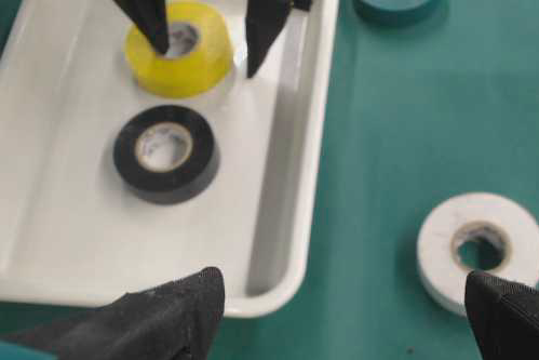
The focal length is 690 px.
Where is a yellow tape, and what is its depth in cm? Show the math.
Position in the image: (206, 60)
Endpoints: (136, 80), (226, 23)
Size in pixels = sqrt((226 - 136)**2 + (80 - 23)**2) = 107 px
True size ~ 7.7 cm
Depth = focal length * true size / size in pixels = 690 * 7.7 / 107 = 49.7 cm
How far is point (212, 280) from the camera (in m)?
0.157
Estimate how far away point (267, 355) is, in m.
0.419
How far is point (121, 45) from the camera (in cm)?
51.8
